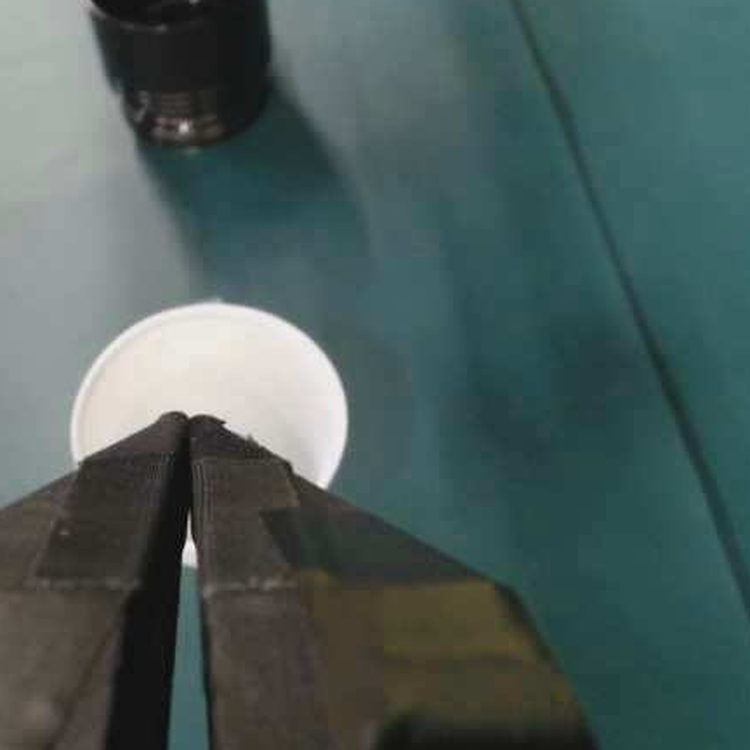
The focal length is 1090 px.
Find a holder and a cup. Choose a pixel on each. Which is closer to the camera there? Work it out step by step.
Holder: at (179, 51), depth ≈ 39.6 cm
Cup: at (217, 363), depth ≈ 33.6 cm
Depths: 33.6 < 39.6
Closer: cup
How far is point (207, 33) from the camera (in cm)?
39.2
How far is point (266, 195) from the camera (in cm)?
43.6
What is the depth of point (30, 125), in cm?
47.2
